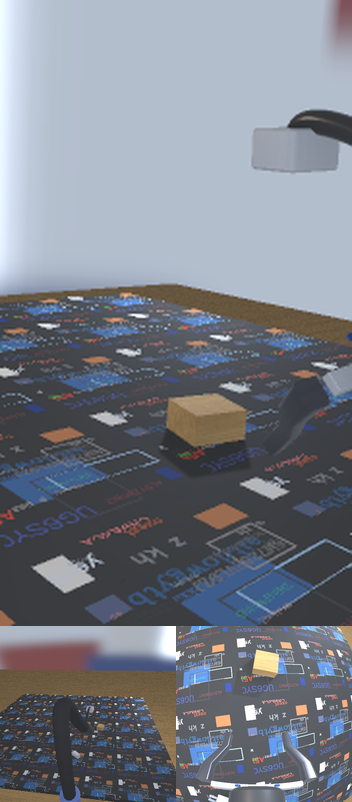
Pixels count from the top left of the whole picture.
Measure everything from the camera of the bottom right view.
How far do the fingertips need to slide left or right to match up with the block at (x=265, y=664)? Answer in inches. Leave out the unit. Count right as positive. 0.7
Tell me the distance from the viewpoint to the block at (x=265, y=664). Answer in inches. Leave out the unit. 7.4
